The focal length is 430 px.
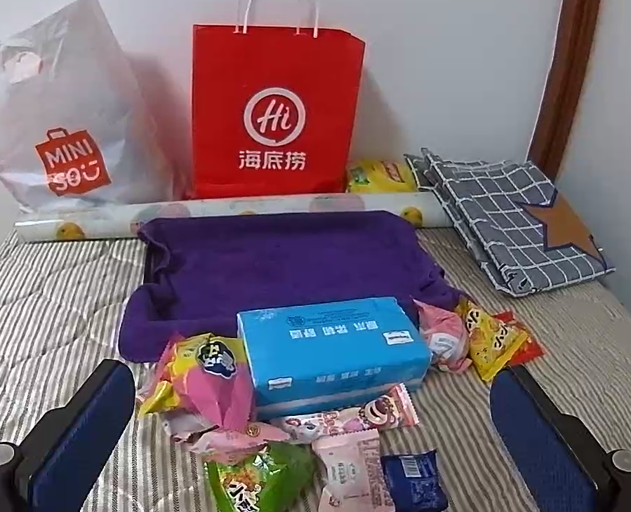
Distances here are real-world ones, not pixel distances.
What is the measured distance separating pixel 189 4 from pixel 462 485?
68.2 centimetres

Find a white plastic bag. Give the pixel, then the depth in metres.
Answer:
(62, 117), 0.452 metres

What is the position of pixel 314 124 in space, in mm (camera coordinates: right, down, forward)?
(-2, -184, 589)

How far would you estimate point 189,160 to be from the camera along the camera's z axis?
684 millimetres

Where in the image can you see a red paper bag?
[277,117]

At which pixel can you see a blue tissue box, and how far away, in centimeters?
(332,352), 34.7 centimeters

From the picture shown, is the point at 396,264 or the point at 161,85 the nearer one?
the point at 396,264

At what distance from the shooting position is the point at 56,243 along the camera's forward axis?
525 mm

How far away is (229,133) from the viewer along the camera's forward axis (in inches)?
22.65

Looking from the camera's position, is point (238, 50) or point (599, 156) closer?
point (238, 50)

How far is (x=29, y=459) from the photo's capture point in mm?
63

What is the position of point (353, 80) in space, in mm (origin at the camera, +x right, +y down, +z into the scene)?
(52, -240, 557)

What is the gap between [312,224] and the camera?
597mm

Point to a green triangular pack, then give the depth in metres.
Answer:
(255, 489), 0.256 metres

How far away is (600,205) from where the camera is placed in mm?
697

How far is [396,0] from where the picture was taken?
23.82 inches

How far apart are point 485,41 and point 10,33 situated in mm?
810

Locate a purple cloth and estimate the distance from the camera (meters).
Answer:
(283, 261), 0.546 meters

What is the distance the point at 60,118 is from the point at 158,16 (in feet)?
0.73

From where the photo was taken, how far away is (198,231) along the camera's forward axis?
1.815ft

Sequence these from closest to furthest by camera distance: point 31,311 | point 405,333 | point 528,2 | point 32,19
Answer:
point 405,333 < point 31,311 < point 32,19 < point 528,2

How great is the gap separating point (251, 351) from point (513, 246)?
1.409 feet

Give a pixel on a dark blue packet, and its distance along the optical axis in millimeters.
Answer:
(413, 482), 292 millimeters
